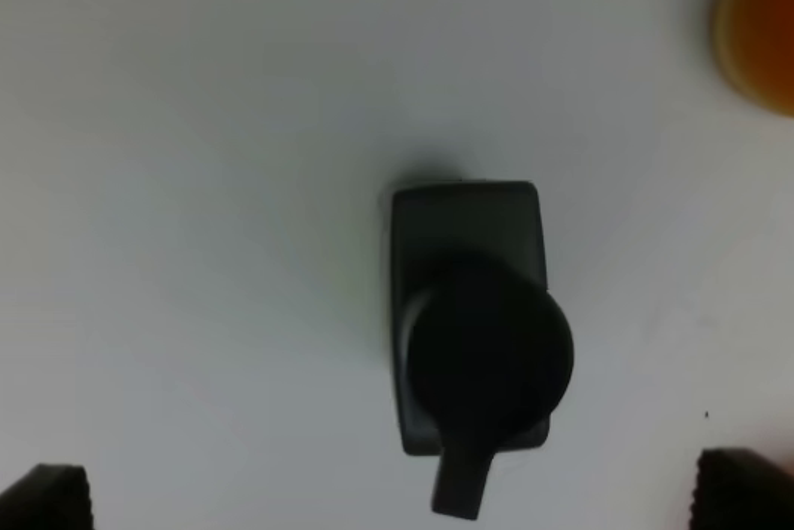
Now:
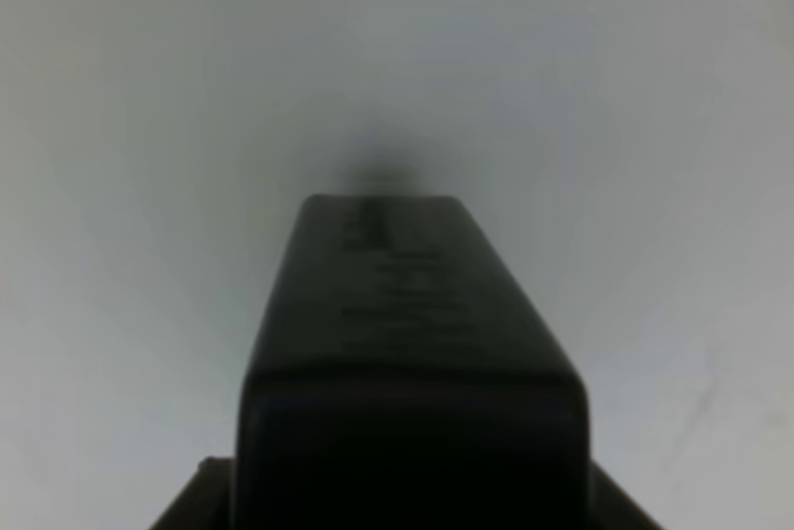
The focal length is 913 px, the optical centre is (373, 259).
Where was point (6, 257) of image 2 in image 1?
[183, 257]
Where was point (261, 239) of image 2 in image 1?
[343, 228]
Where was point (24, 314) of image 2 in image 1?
[196, 294]
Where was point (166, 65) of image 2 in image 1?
[275, 124]
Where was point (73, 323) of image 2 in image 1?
[227, 298]
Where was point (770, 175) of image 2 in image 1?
[670, 151]
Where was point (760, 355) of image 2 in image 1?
[687, 274]
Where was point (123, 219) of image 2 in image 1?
[254, 225]
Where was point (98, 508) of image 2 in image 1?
[250, 427]
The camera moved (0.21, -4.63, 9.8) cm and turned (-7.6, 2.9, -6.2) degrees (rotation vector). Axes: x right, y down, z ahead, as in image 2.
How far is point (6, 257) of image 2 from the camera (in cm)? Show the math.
Match in image 1: (183, 257)
Lens distortion: small
Corrected for the turn = (183, 257) rotated by (7.6, -2.9, 6.2) degrees = (140, 111)
Parallax in y = 111 - 257 = -146 px
Pixels from centre = 111 - 259 = -148 px
Depth = (focal length * move down - pixels from centre * move ahead) / parallax = (913 * (-4.63) - (-148) * 9.8) / (-146) = (-4227.19 - (-1450.4)) / (-146) = -2776.79 / (-146) = 19.0 cm
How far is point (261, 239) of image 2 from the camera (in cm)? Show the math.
Match in image 1: (343, 228)
Lens distortion: small
Corrected for the turn = (343, 228) rotated by (7.6, -2.9, 6.2) degrees = (306, 100)
Parallax in y = 100 - 239 = -139 px
Pixels from centre = 100 - 259 = -159 px
Depth = (focal length * move down - pixels from centre * move ahead) / parallax = (913 * (-4.63) - (-159) * 9.8) / (-139) = (-4227.19 - (-1558.2)) / (-139) = -2668.99 / (-139) = 19.2 cm
